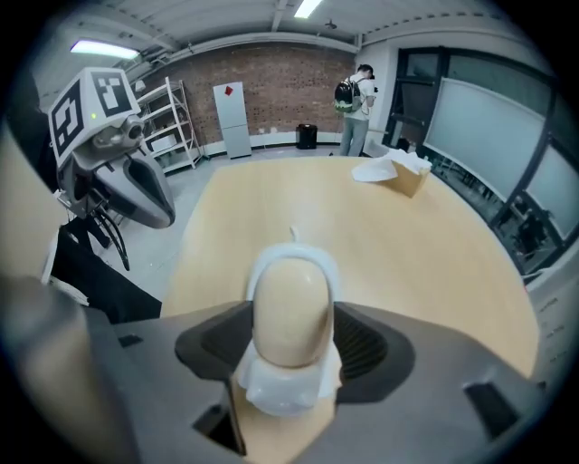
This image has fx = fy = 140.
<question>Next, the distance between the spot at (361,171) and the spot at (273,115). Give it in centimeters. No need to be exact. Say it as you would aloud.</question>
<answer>Three hundred thirty-three centimetres</answer>
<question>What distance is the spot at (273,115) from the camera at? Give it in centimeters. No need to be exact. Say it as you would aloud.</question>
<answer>Two hundred fifty centimetres</answer>
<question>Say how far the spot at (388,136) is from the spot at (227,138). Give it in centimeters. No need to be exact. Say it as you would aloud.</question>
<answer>Three hundred thirty-five centimetres</answer>
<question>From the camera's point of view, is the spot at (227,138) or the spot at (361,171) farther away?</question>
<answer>The spot at (227,138)</answer>
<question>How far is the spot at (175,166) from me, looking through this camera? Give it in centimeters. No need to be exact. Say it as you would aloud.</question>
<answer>Two hundred twenty-six centimetres</answer>
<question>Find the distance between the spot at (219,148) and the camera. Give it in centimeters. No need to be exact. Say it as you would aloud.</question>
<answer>Two hundred sixty-four centimetres</answer>
